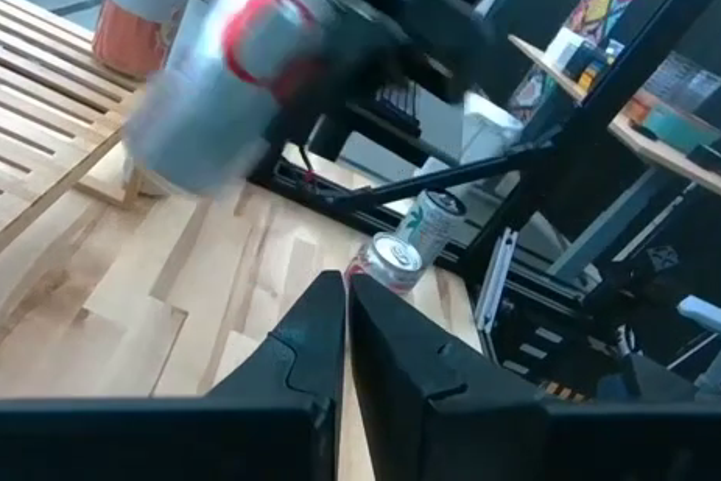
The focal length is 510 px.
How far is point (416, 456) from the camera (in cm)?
6.3
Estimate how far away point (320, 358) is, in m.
0.067
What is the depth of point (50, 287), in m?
0.442
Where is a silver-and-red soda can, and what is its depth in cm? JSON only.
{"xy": [214, 97], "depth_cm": 23.4}
